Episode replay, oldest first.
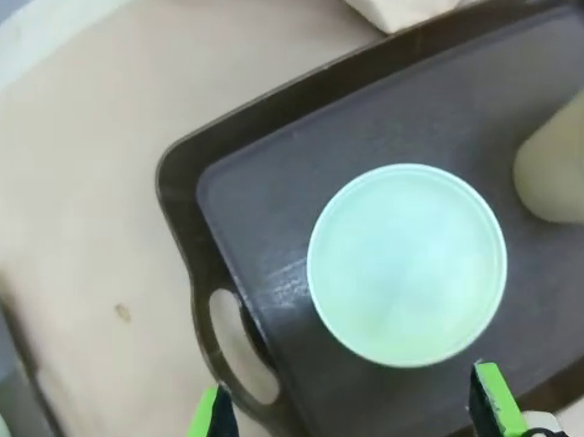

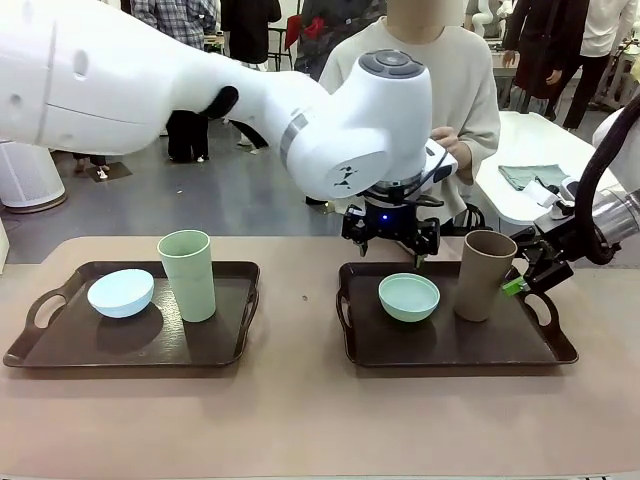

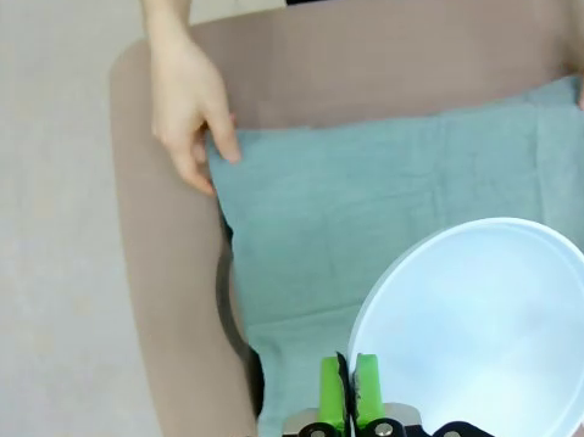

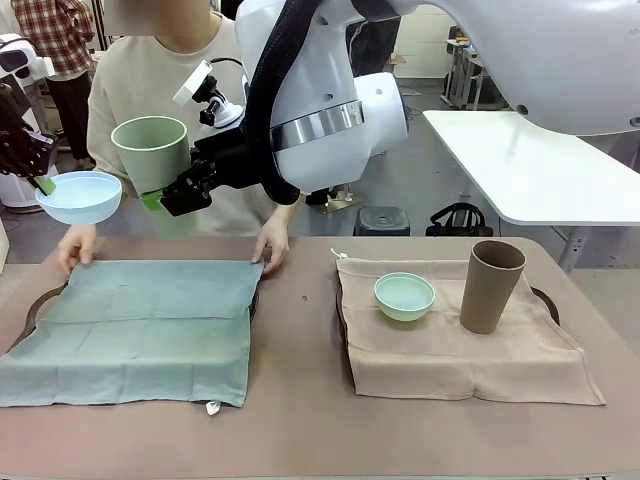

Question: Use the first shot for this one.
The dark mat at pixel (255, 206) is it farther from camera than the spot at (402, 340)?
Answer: Yes

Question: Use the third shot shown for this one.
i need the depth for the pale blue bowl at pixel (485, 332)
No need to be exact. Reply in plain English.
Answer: The depth is 17 centimetres.

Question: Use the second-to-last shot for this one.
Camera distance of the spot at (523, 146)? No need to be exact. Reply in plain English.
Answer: Around 42 centimetres.

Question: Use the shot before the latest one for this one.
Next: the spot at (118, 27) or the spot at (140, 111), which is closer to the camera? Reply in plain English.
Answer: The spot at (140, 111) sits closer.

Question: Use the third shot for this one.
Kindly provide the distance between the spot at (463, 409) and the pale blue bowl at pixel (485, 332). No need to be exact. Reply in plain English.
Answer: My estimate is 4 centimetres.

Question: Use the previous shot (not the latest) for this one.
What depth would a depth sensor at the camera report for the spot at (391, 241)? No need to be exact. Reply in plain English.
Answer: Roughly 42 centimetres.

